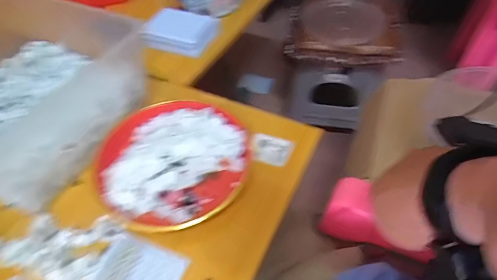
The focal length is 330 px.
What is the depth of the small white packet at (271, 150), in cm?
50.0
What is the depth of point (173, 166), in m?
0.456
